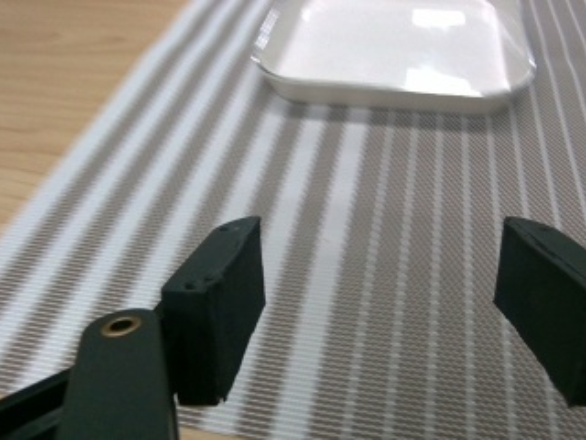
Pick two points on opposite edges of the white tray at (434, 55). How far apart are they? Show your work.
Actual size ≈ 15.7 cm
Edge pixels: (253, 56), (531, 56)
Size in the image = 531 - 253 = 278 px
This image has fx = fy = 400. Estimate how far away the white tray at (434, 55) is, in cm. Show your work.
Depth = focal length · actual size / size in the image = 400 · 15.7 / 278 = 22.6 cm
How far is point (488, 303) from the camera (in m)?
0.150
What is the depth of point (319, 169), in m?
0.193
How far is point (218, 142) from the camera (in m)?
0.207
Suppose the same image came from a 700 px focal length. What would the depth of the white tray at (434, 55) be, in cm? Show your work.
Depth = focal length · actual size / size in the image = 700 · 15.7 / 278 = 39.5 cm
